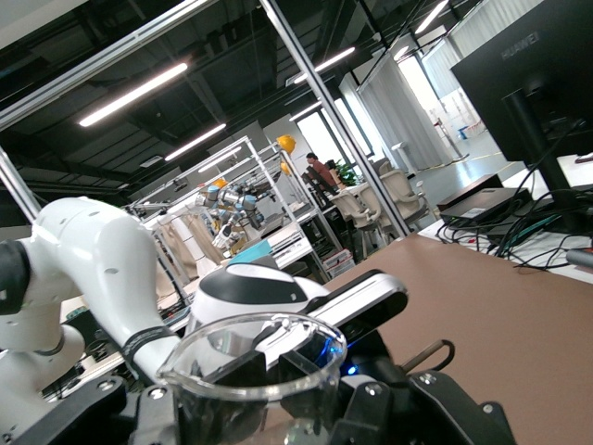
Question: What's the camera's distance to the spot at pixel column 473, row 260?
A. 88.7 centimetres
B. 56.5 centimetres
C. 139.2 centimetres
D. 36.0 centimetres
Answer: A. 88.7 centimetres

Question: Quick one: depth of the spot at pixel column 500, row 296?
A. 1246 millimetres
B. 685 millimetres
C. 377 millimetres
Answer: B. 685 millimetres

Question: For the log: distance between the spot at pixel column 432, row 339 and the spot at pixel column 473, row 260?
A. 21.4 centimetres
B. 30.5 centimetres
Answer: B. 30.5 centimetres

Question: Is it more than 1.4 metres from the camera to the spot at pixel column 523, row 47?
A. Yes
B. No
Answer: B. No

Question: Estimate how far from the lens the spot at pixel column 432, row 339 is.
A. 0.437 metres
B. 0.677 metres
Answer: B. 0.677 metres

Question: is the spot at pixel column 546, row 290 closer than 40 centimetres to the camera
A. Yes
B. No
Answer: B. No

